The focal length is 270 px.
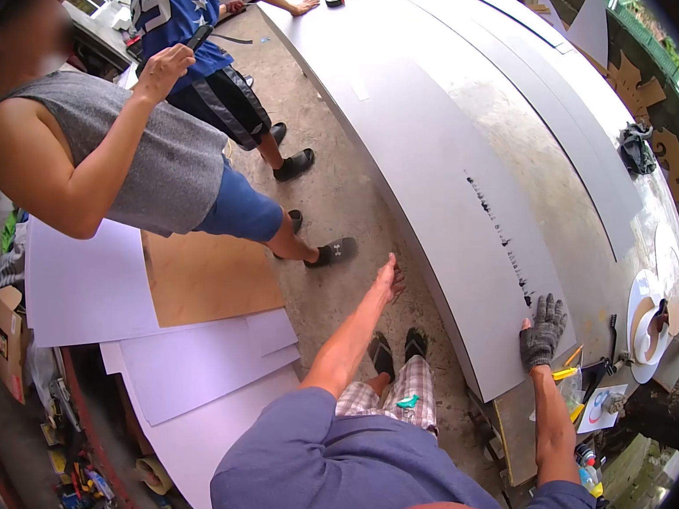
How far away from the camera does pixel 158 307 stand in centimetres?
77.2

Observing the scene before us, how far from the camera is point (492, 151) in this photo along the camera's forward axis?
598 millimetres

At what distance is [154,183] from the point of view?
0.449 meters

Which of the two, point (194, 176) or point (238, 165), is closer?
point (194, 176)

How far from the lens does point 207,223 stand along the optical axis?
0.617 meters

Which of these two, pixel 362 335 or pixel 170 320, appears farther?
pixel 170 320

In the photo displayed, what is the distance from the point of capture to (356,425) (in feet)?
1.429

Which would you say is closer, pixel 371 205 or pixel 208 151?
pixel 208 151

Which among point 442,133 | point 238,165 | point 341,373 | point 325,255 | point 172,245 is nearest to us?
point 341,373

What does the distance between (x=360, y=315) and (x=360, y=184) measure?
103.9cm

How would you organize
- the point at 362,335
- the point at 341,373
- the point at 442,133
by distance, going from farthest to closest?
the point at 442,133, the point at 362,335, the point at 341,373

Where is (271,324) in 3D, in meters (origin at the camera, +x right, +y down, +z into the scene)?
(-0.336, 0.349, 1.277)

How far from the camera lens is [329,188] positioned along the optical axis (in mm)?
1492

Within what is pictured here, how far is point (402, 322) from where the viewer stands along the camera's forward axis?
1.295m

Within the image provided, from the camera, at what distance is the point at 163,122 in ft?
1.400

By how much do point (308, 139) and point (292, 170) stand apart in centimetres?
25.3

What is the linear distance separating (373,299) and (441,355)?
0.885 meters

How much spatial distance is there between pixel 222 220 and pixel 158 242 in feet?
1.597

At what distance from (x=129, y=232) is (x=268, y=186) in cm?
91.5

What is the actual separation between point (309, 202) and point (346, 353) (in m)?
1.171

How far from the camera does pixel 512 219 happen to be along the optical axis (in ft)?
1.841

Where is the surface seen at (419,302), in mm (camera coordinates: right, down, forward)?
(406, 238, 1298)

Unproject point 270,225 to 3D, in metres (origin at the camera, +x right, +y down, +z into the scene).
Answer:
(-0.210, -0.089, 0.802)
